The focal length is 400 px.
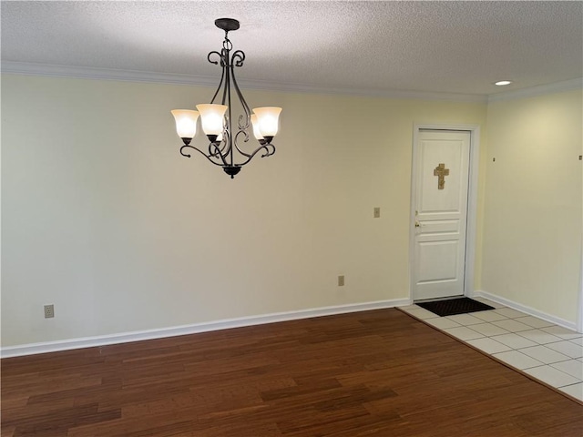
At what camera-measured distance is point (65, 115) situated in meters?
3.39

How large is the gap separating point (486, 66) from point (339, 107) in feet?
4.69

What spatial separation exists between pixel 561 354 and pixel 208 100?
3.83 m

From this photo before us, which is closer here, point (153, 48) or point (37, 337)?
point (153, 48)

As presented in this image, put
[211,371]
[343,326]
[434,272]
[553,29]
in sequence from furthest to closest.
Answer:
[434,272]
[343,326]
[211,371]
[553,29]

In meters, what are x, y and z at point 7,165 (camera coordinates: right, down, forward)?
(-2.31, -0.43, 3.29)

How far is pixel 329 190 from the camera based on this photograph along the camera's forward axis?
14.0 ft

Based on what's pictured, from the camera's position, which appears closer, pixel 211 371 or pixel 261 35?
pixel 261 35

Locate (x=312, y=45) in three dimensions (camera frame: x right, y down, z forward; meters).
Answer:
(0.15, -1.18, 2.73)

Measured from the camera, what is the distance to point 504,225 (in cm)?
464

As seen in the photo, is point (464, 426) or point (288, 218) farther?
point (288, 218)

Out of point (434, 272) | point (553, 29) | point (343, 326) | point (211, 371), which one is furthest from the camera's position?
point (434, 272)

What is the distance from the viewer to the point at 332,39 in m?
2.62

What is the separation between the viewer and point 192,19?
227 cm

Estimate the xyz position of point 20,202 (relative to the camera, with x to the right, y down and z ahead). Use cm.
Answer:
(-224, -13, 334)

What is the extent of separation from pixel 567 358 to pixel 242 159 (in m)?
3.32

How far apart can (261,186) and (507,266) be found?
9.76ft

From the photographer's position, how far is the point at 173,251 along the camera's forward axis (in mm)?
3791

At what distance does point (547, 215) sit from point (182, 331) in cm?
385

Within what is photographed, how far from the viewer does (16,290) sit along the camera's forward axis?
11.1ft

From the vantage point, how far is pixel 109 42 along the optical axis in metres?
2.68

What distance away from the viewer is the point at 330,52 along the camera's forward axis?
290 cm

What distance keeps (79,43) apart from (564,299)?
4772 mm
